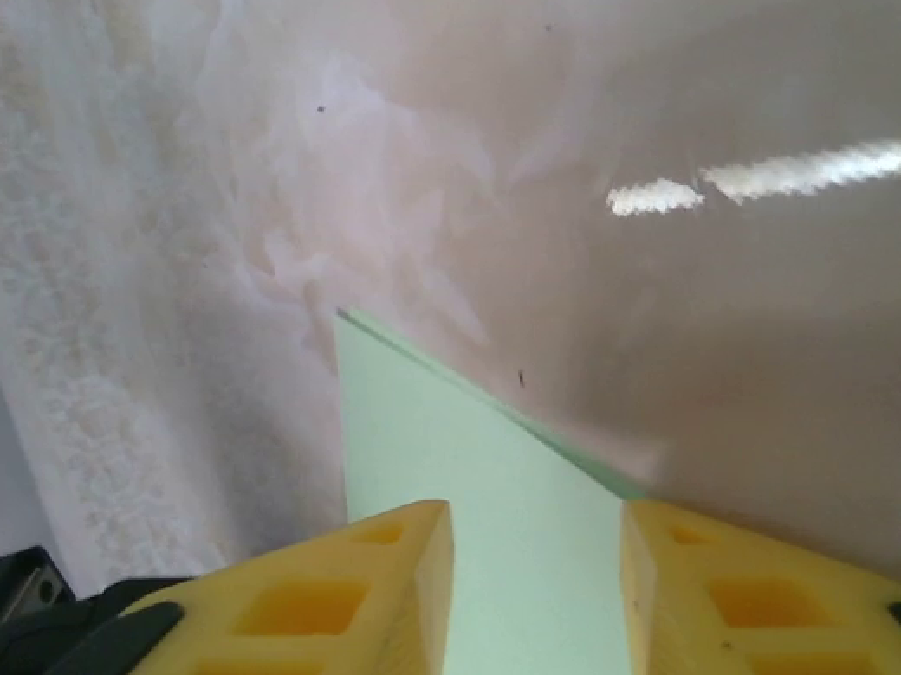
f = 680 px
Can you tell me the distance from the gripper's fingers to the green paper sheet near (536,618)? Reply in plain English.
The distance from the fingertips to the green paper sheet is 41 millimetres.

